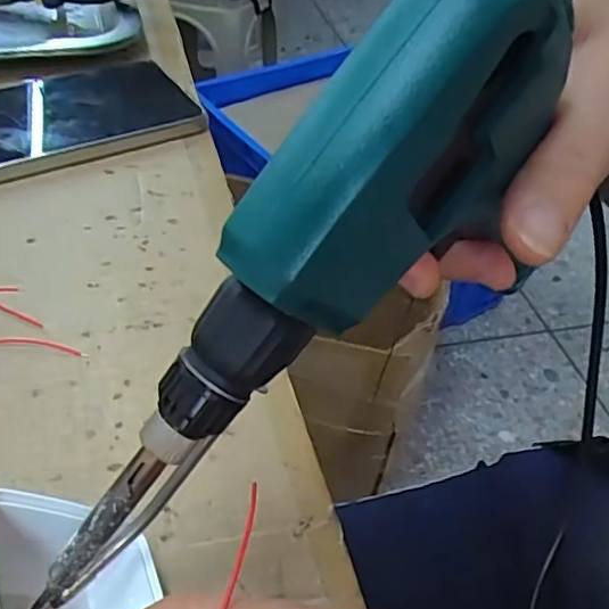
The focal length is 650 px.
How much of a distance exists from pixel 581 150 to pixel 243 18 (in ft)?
5.204

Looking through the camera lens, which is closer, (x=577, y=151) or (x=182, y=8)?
(x=577, y=151)

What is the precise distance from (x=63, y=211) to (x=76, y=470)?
15.1 centimetres

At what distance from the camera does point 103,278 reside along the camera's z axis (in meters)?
0.284

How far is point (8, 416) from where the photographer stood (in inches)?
9.00

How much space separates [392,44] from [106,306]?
18.0 cm

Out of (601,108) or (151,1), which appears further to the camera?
(151,1)

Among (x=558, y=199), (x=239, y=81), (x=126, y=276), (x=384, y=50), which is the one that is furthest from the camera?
(x=239, y=81)

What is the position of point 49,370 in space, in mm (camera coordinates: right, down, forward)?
(-97, 25, 244)

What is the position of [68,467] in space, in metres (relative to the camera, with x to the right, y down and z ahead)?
(-0.080, 0.055, 0.215)

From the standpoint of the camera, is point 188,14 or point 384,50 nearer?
point 384,50

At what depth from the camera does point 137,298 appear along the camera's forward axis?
0.909ft

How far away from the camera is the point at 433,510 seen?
0.441 meters

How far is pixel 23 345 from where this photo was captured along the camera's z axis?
251 millimetres

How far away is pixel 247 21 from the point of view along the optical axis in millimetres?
1631

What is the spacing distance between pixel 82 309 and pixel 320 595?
15.1 cm

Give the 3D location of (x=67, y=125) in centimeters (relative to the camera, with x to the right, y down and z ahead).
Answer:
(-12.9, -9.7, 35.6)

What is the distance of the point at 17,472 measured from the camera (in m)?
0.211

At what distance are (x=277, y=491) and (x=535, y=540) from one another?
25.2 centimetres

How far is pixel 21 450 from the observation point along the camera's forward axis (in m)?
0.218

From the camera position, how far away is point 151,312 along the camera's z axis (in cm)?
27.1

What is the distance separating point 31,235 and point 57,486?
0.454 feet

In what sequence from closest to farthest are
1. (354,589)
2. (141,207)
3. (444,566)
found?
1. (354,589)
2. (141,207)
3. (444,566)
